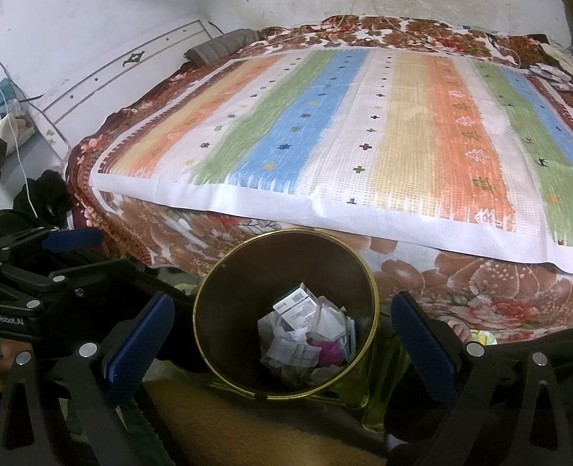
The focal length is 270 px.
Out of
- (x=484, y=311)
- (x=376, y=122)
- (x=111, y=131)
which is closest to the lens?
(x=484, y=311)

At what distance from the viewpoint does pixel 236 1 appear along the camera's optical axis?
1123mm

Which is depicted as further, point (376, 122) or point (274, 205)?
point (376, 122)

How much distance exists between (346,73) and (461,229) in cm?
58.3

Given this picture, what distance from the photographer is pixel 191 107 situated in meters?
0.735

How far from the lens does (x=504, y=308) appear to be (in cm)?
32.7

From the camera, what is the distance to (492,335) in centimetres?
43.0

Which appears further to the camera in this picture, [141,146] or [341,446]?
[141,146]

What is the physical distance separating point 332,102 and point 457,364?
0.587m

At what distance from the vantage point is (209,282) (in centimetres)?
38.5

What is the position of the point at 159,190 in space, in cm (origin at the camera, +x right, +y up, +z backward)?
(-26.1, 8.6, -50.6)

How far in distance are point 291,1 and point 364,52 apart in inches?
27.43

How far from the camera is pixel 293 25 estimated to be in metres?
1.170

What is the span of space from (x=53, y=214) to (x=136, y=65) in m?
0.846

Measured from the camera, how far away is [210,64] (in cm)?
111.1

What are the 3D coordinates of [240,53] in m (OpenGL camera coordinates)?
(-0.228, 0.899, -1.121)

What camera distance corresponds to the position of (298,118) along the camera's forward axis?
1.713 feet

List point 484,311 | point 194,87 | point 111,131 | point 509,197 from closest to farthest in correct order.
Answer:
point 509,197
point 484,311
point 111,131
point 194,87

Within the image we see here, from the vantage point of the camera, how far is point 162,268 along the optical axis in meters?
1.088

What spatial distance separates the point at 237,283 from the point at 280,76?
0.656m

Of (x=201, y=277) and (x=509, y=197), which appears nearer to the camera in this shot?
(x=509, y=197)

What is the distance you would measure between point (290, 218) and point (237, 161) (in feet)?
0.495

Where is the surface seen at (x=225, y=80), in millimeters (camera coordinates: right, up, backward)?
(-220, 552, -852)
